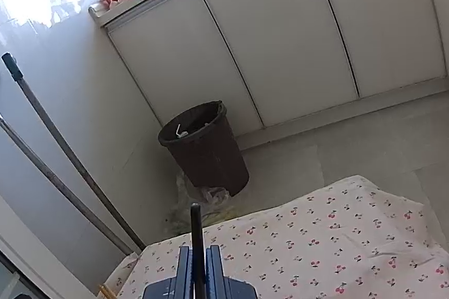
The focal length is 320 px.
Input: What's the actual width across the dark bin near (209, 157), in centimeters?
Output: 21.6
Input: Which is more close to camera, the cherry-print cloth near (345, 260) or the dark bin near (209, 157)?
Output: cherry-print cloth
